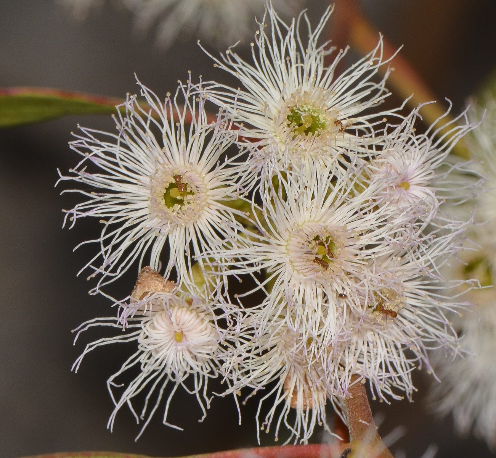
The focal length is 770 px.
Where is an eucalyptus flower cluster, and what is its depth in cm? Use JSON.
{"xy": [275, 231], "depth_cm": 9.0}
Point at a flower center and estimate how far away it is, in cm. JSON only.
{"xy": [315, 251], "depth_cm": 8.9}
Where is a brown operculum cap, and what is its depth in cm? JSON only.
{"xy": [151, 283], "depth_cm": 8.7}
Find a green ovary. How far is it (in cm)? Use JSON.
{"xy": [306, 120], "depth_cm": 9.2}
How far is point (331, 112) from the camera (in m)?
0.094
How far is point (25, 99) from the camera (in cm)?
11.2
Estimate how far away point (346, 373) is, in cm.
8.8
